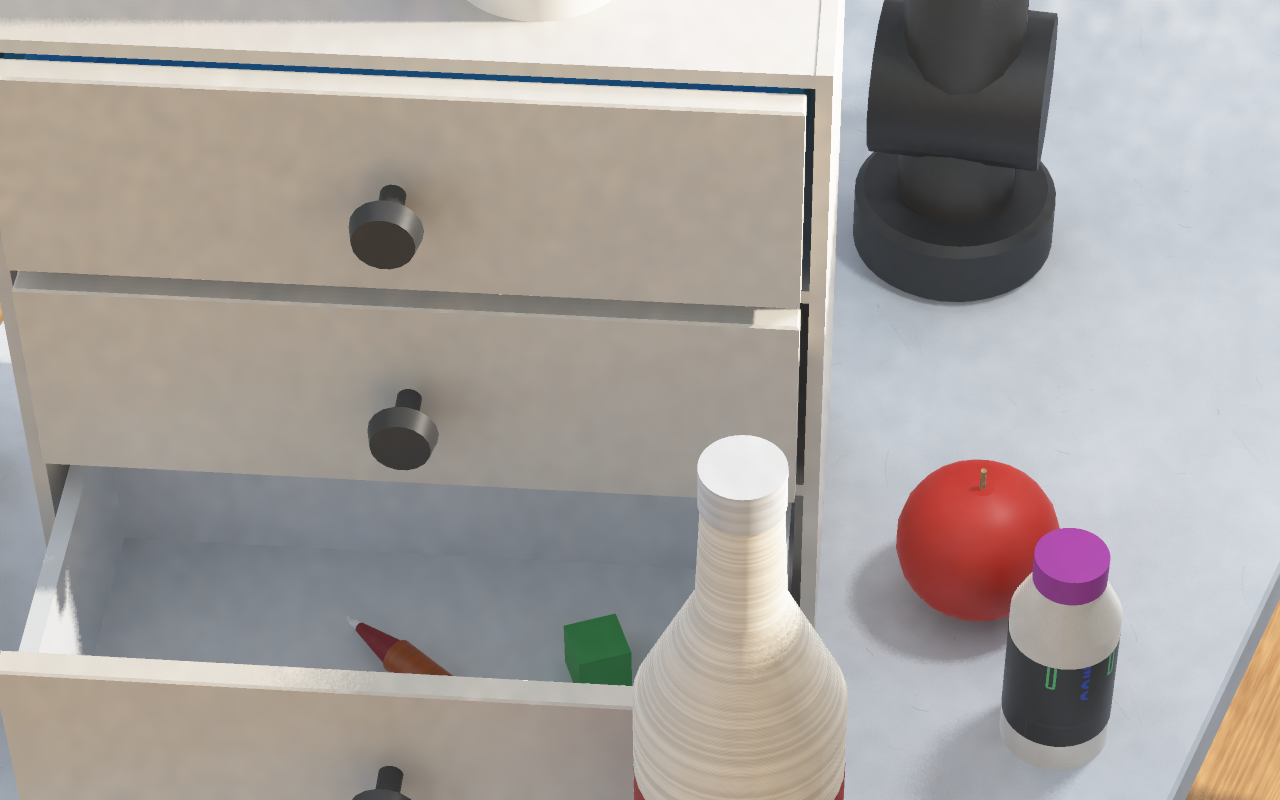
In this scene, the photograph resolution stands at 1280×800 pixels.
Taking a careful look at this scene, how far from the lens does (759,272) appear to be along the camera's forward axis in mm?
1327

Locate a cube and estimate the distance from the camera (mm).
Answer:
(598, 652), 1466 mm

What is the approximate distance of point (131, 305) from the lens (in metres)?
1.366

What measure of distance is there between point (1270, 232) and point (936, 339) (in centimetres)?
17.9

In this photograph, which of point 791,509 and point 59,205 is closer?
point 59,205

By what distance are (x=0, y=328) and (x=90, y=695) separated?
1.089 ft

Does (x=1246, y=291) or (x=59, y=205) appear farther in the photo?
(x=1246, y=291)

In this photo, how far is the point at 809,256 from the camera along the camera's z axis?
53.61 inches

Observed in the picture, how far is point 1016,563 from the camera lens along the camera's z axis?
4.848ft

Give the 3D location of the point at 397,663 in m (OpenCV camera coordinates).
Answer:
(-0.101, 0.110, 1.476)

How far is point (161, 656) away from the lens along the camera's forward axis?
1.497 m

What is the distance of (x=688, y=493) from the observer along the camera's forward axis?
4.638 feet

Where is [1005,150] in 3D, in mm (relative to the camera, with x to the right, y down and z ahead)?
(165, -113, 1602)

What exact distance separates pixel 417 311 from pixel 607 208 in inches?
3.68

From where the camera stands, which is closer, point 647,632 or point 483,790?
point 483,790

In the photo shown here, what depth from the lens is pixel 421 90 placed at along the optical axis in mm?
1283

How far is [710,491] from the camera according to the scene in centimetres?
115.8

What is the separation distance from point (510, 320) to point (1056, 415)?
34.9 centimetres
